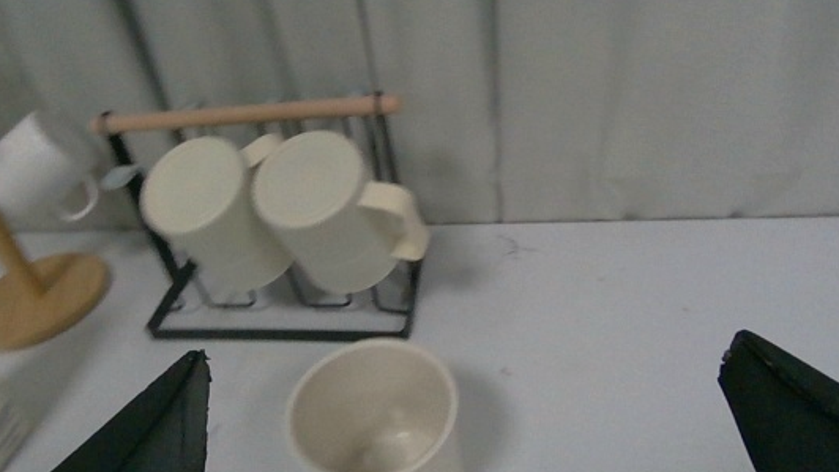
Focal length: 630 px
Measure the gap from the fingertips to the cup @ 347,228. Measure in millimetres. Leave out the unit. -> 303
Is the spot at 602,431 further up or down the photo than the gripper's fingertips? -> down
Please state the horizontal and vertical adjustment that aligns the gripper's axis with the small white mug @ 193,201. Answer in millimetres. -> left 137 and down 130
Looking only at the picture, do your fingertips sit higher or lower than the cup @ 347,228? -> lower
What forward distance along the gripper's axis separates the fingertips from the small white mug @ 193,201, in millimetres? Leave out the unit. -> 284
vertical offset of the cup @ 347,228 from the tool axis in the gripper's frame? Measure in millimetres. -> down 140
